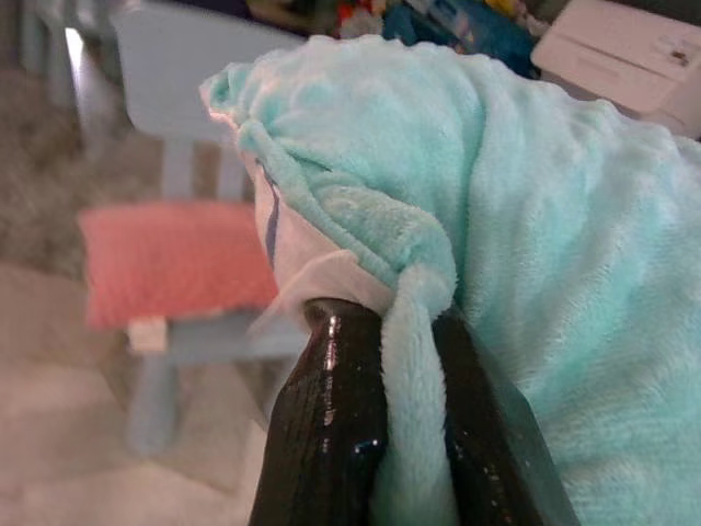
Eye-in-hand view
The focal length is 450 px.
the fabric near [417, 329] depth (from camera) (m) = 0.06
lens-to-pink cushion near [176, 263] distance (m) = 0.68
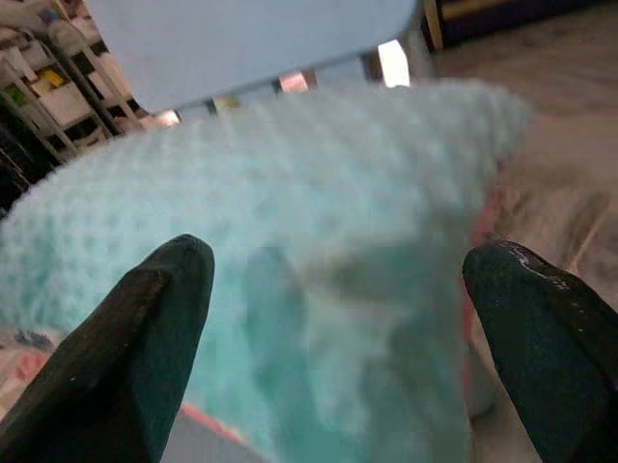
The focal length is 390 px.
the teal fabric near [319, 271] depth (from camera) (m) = 0.14
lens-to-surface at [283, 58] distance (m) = 0.37
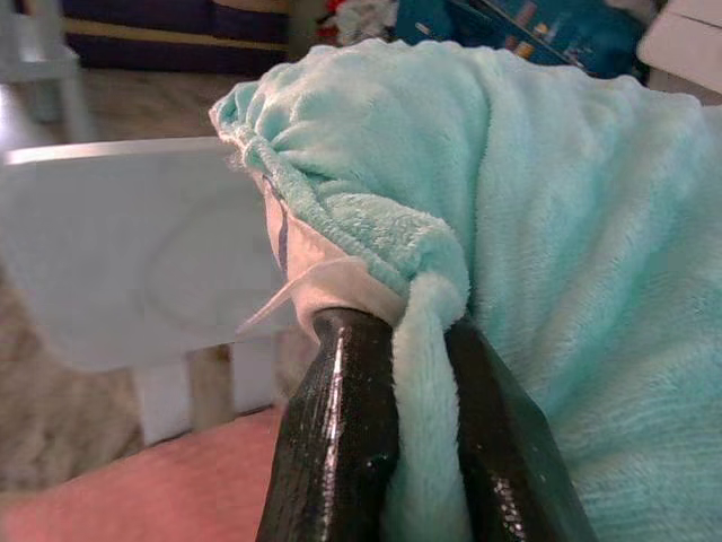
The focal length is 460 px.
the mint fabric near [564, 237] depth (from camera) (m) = 0.10
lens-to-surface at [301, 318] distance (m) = 0.09
